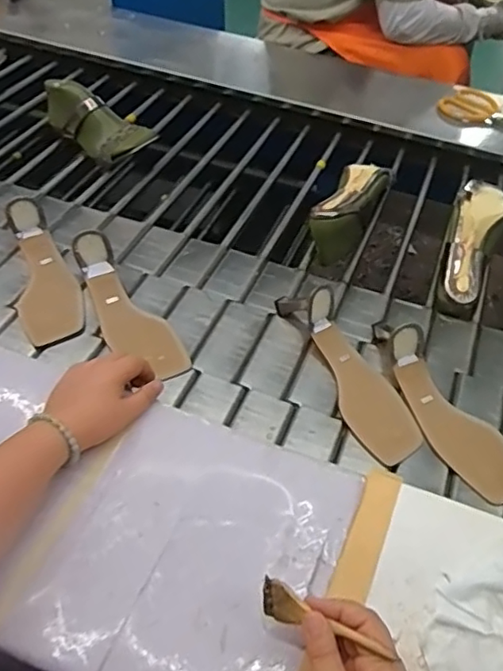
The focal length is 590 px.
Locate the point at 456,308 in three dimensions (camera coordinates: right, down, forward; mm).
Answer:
(287, -38, 798)

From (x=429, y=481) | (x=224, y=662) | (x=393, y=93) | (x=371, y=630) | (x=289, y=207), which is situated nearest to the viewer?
(x=371, y=630)

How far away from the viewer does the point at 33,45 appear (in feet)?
4.070

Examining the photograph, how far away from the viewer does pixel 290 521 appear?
55.5cm

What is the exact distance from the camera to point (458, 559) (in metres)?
0.531

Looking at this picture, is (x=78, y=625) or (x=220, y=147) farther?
(x=220, y=147)

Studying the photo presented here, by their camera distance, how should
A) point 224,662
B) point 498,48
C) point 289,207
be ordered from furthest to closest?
point 498,48, point 289,207, point 224,662

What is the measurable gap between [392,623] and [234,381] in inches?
12.57

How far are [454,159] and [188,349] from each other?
63.6cm

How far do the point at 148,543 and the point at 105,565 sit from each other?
3.9 centimetres

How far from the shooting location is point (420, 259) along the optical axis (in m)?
1.140

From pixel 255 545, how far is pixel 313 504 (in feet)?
0.215

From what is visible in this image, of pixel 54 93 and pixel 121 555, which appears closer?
pixel 121 555

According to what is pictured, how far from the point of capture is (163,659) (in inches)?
19.83

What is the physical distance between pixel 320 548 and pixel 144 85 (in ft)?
3.167

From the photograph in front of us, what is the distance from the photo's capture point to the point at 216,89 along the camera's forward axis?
3.767 ft

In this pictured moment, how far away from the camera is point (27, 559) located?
21.56 inches

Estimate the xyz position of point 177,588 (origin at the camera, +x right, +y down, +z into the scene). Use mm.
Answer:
(-62, 216, 533)

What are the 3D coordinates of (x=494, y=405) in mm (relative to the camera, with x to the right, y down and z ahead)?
(299, 86, 707)

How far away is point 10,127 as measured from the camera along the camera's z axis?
3.540 ft

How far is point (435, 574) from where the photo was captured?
1.717ft

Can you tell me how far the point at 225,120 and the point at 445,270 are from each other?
0.541m

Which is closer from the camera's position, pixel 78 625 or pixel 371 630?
pixel 371 630
